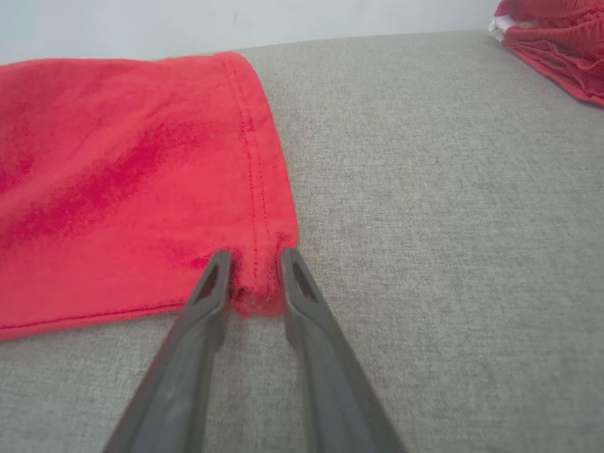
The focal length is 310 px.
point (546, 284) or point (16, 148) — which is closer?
point (546, 284)

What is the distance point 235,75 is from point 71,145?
10.2 centimetres

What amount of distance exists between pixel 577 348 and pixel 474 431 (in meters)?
0.05

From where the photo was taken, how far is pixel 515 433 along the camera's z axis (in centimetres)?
8.7

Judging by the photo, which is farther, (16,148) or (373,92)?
(373,92)

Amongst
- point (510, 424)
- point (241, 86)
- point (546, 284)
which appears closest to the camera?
point (510, 424)

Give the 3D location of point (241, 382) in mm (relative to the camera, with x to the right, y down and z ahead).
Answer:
(-19, 50, 95)

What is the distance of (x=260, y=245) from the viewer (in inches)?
4.79

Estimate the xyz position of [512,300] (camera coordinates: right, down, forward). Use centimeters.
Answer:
(7.3, 2.6, 11.3)

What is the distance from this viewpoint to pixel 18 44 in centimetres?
48.4

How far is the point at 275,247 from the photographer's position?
0.12 m

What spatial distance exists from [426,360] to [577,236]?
0.08m

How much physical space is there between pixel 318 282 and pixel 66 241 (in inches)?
4.46

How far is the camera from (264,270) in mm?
114

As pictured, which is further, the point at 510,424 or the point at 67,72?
the point at 67,72

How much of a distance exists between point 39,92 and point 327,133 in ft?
0.50

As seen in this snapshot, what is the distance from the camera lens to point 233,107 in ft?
0.57

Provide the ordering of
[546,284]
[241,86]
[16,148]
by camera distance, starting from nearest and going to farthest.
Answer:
[546,284] → [16,148] → [241,86]

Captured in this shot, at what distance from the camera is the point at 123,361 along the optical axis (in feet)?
0.33

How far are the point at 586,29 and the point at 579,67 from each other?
21 mm

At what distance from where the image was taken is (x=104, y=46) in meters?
0.49

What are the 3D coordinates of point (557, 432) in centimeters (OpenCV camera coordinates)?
(7.2, 5.8, 8.7)

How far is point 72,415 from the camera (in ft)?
0.29
